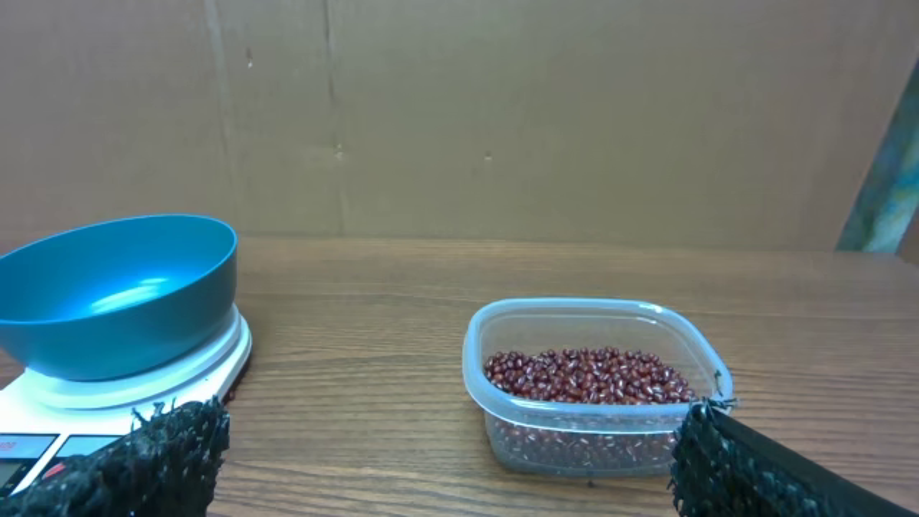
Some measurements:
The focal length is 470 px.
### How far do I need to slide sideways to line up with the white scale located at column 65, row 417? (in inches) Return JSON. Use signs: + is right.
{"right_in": -10.3}

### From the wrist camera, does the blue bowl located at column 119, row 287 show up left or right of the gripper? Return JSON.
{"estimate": "left"}

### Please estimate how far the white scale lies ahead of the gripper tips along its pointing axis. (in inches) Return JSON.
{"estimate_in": 6.4}

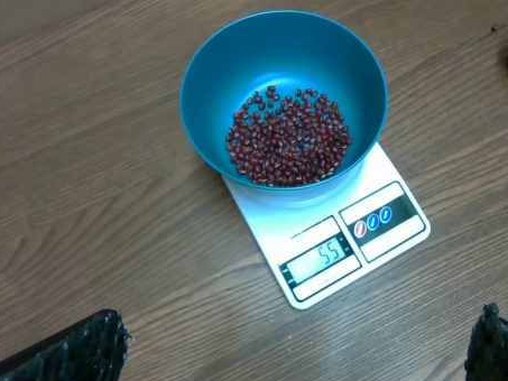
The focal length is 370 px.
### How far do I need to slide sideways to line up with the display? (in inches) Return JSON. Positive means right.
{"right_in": 0.8}

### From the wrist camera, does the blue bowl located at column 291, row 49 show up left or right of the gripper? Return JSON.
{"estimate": "left"}

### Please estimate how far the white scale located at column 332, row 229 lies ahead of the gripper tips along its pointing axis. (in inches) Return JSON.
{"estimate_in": 8.8}

